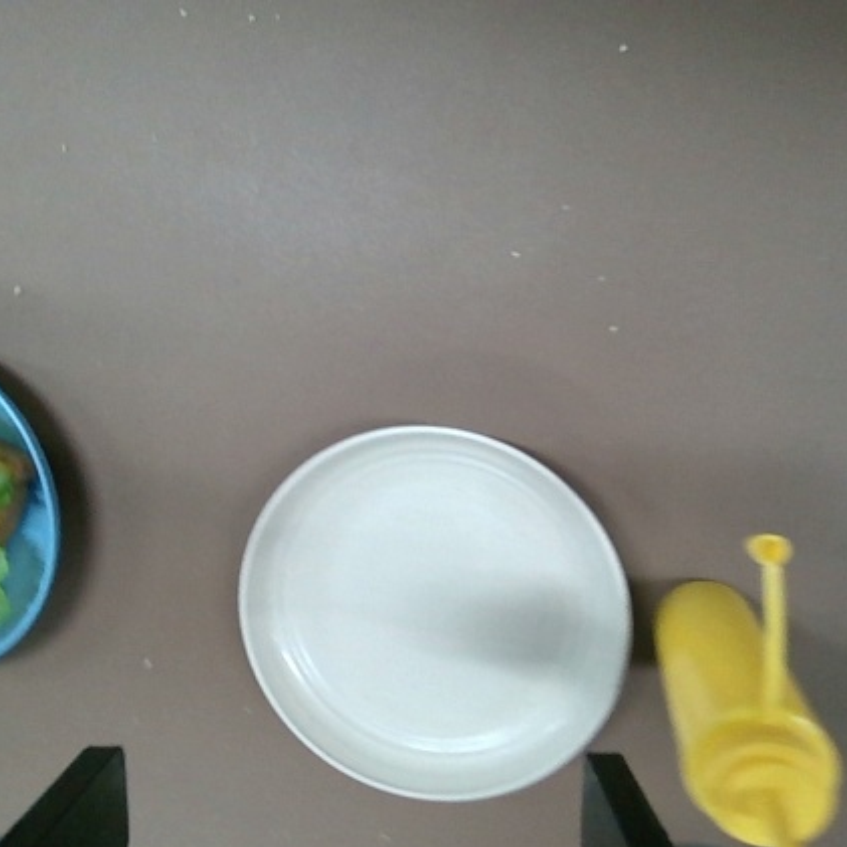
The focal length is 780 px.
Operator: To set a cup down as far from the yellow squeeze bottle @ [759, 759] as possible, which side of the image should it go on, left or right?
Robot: Left.
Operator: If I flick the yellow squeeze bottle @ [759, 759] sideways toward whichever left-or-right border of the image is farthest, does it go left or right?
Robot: Left.
